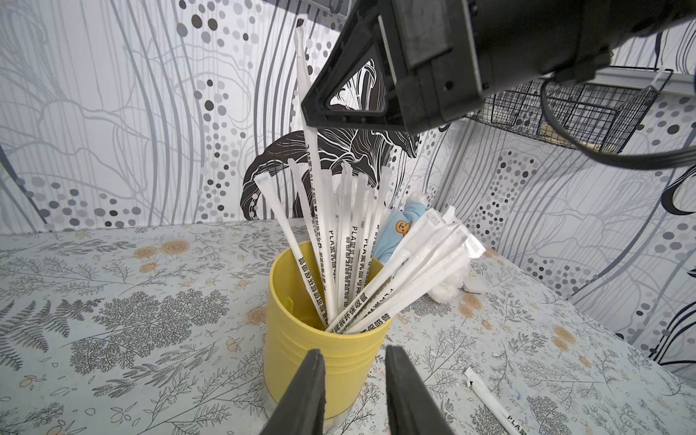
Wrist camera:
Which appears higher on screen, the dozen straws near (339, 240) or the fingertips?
In the image, the dozen straws near (339, 240) appears higher than the fingertips.
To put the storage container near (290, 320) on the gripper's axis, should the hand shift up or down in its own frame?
Move down.
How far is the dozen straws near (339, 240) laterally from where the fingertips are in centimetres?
Around 1.4 centimetres left.
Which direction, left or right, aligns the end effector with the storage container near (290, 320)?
Left, judging by the image.
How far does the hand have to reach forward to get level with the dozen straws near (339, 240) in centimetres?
Around 16.0 centimetres to go.
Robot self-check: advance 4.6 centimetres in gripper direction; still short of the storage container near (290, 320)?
yep
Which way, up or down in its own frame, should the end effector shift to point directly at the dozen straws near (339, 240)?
The gripper should go down.
